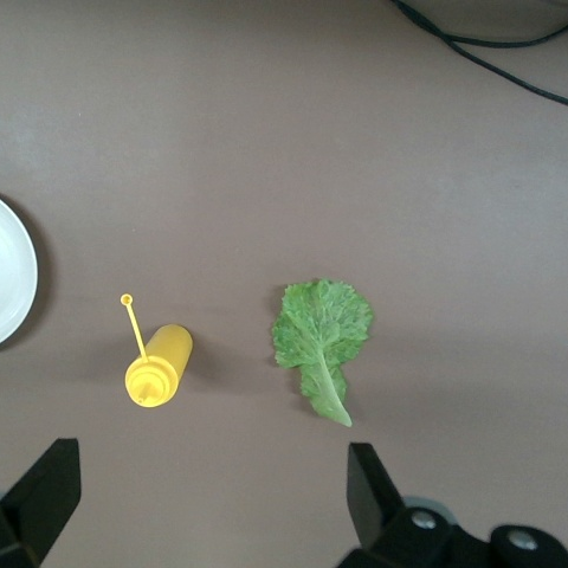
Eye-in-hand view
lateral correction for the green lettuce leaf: Right.
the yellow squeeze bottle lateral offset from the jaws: 7 centimetres to the left.
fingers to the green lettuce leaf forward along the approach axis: 36 centimetres.
